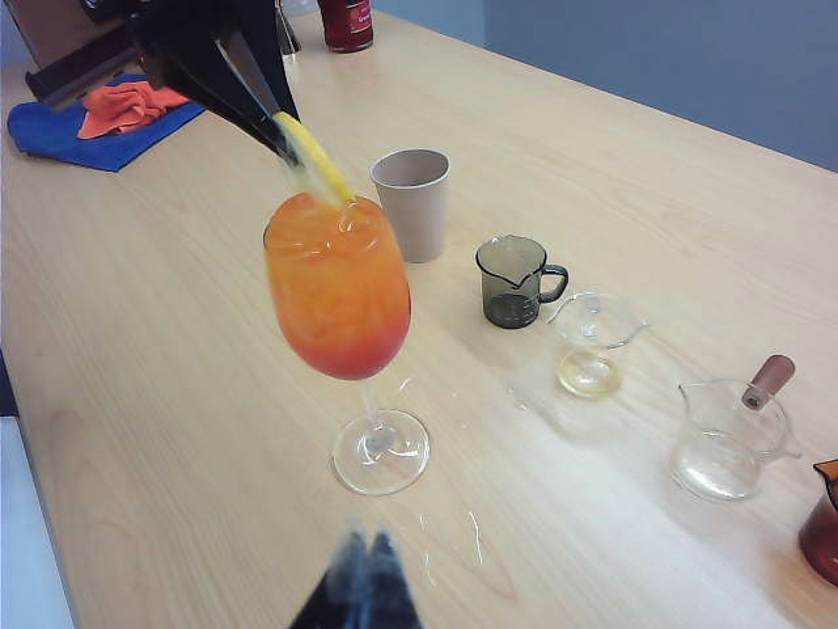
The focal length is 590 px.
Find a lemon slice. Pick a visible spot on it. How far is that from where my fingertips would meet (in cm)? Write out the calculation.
Where the fingertips would meet: at (370, 544), depth ≈ 9.6 cm
Lemon slice: at (321, 173), depth ≈ 30.5 cm
Ahead = object depth − fingertip depth = 30.5 − 9.6 = 20.9 cm
Right of the fingertips ≈ -4.5 cm
Down from the fingertips ≈ -10.8 cm
Straight-line distance = √(ahead² + right² + down²) = √(20.9² + (-4.5)² + (-10.8)²) = 24.0 cm
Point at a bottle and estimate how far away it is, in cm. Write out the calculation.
Location: (354, 38)
Edges: (324, 26), (371, 26)
Apparent span = 371 − 324 = 47 px
Physical span ≈ 8.3 cm
Depth = focal length × physical span ÷ apparent span = 590 × 8.3 ÷ 47 = 104.2 cm
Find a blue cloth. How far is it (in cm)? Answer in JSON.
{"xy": [45, 131], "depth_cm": 89.7}
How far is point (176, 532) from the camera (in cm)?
41.4
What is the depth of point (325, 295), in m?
0.30
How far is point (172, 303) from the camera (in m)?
0.60
